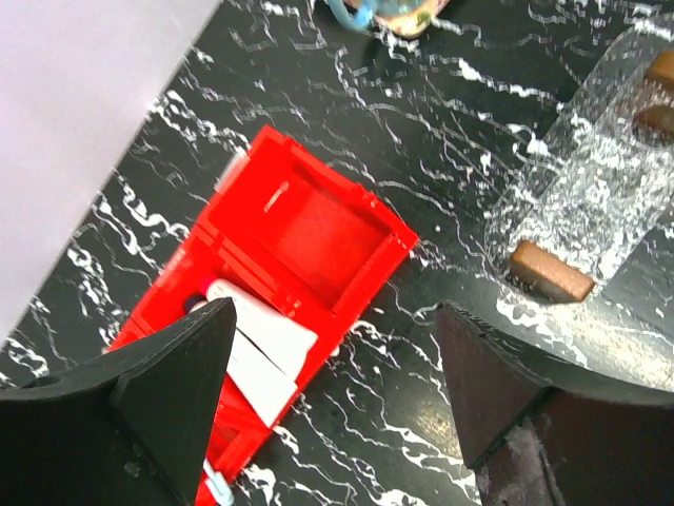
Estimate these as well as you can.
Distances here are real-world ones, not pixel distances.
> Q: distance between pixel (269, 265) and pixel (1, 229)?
Just about 0.350 m.
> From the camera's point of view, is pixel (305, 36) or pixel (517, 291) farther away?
It's pixel (305, 36).
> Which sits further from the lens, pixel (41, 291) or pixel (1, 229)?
Pixel (41, 291) sits farther back.
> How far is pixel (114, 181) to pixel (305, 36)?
Around 0.320 m.
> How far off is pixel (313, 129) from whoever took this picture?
It's about 0.474 m away.
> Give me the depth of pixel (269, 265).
Close to 0.410 m.
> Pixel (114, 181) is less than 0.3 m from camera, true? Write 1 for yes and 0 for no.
0
